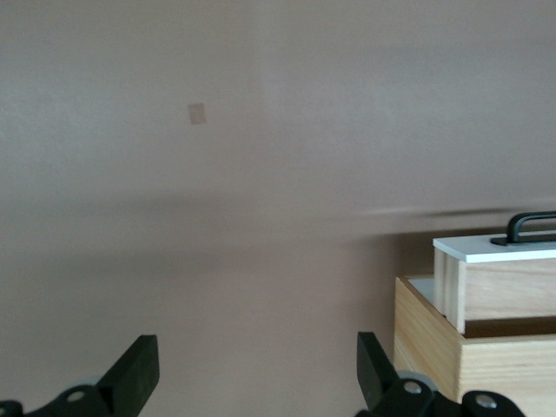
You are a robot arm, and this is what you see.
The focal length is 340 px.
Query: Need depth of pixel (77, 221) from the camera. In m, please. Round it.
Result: 0.54m
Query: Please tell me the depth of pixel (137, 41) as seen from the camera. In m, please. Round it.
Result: 0.49m
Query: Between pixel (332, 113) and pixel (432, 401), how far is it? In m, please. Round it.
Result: 0.46m
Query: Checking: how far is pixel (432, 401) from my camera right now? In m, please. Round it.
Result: 0.10m
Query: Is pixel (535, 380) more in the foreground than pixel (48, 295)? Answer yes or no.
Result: Yes
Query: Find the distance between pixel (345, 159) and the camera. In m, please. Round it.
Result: 0.53m
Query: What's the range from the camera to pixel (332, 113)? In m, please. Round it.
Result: 0.51m
